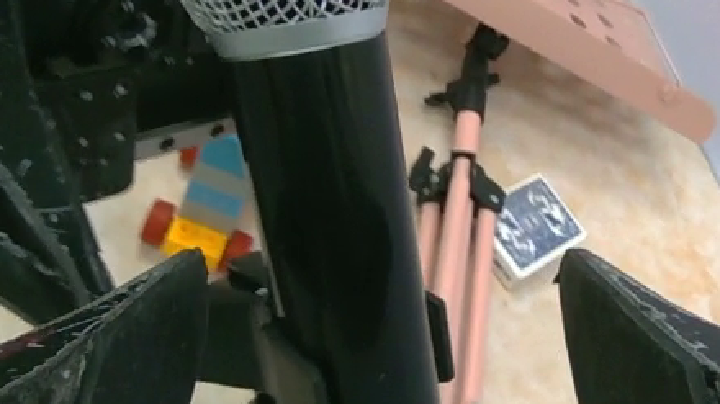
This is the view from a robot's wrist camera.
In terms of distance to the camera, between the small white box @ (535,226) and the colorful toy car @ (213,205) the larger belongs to the small white box.
